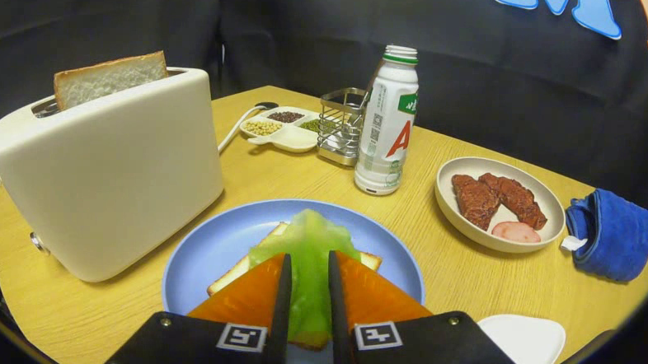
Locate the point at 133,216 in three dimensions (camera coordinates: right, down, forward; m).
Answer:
(-0.160, 0.039, 0.188)

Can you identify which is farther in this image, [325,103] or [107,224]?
[325,103]

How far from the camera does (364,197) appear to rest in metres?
0.35

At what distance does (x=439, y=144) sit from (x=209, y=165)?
17.17 inches

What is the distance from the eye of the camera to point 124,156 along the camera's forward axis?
6.34 inches

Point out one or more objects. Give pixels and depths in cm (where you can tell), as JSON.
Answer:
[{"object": "white bottle", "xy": [387, 128], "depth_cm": 29.2}, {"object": "blue plate", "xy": [205, 247], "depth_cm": 22.3}, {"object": "wire holder", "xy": [340, 124]}, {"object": "cream toaster", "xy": [112, 189], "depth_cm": 15.9}, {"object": "leafy greens", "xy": [308, 231]}, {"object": "white tray", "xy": [524, 340]}]

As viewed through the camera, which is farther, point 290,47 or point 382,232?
point 290,47

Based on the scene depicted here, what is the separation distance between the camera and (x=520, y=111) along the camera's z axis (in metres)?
0.48

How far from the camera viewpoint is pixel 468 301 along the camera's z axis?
20.2 centimetres

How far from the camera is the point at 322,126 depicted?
1.343 ft

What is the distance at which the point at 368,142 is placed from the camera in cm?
32.1

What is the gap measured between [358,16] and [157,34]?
2.069ft

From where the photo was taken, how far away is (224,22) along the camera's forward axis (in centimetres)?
74.6

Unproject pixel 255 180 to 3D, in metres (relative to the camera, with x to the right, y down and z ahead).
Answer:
(-0.095, -0.001, 0.366)

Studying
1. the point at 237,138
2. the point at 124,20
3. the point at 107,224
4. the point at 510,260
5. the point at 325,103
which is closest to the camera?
the point at 107,224

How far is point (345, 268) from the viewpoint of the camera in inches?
5.12

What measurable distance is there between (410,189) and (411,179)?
0.092ft

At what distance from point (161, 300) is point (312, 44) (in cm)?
73.1
